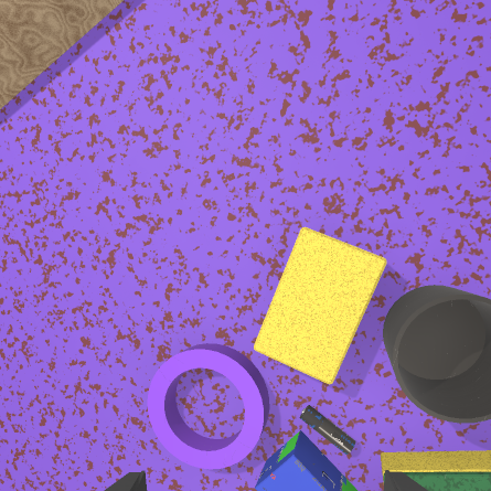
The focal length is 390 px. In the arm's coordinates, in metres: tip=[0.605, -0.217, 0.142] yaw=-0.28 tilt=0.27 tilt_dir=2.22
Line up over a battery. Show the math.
Battery: pixel (328, 429)
Spot straight below the gripper: (320, 339)
Error right in the image: about 0.006 m
Error up in the image: about -0.083 m
Image right, in the arm's axes = (cos(yaw), sin(yaw)) = (cos(-0.28), sin(-0.28)) = (0.961, -0.276)
Image up, in the arm's axes = (-sin(yaw), cos(yaw)) = (0.276, 0.961)
Move = error right * image right + error up * image up = 0.006 * (0.961, -0.276) + (-0.083) * (0.276, 0.961) = (-0.017, -0.081) m
Target = tip + move = (0.605, -0.217) + (-0.017, -0.081) = (0.588, -0.298) m
Distance to move = sqrt((-0.017)^2 + (-0.081)^2) = 0.083 m
Already lined up (within 0.02 m)? 0.083 >= 0.02, so no
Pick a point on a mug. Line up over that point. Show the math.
Mug: pixel (463, 352)
Spot straight below the gripper: (320, 339)
Error right in the image: about 0.112 m
Error up in the image: about -0.013 m
Image right, in the arm's axes = (cos(yaw), sin(yaw)) = (cos(-0.28), sin(-0.28)) = (0.961, -0.276)
Image up, in the arm's axes = (-sin(yaw), cos(yaw)) = (0.276, 0.961)
Move = error right * image right + error up * image up = 0.112 * (0.961, -0.276) + (-0.013) * (0.276, 0.961) = (0.104, -0.043) m
Target = tip + move = (0.605, -0.217) + (0.104, -0.043) = (0.709, -0.260) m
Distance to move = sqrt(0.104^2 + (-0.043)^2) = 0.113 m
Already lined up (within 0.02 m)? 0.113 >= 0.02, so no
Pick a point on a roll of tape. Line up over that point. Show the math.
Roll of tape: pixel (177, 427)
Spot straight below the gripper: (320, 339)
Error right in the image: about -0.133 m
Error up in the image: about -0.093 m
Image right, in the arm's axes = (cos(yaw), sin(yaw)) = (cos(-0.28), sin(-0.28)) = (0.961, -0.276)
Image up, in the arm's axes = (-sin(yaw), cos(yaw)) = (0.276, 0.961)
Move = error right * image right + error up * image up = -0.133 * (0.961, -0.276) + (-0.093) * (0.276, 0.961) = (-0.153, -0.053) m
Target = tip + move = (0.605, -0.217) + (-0.153, -0.053) = (0.452, -0.270) m
Distance to move = sqrt((-0.153)^2 + (-0.053)^2) = 0.162 m
Already lined up (within 0.02 m)? 0.162 >= 0.02, so no
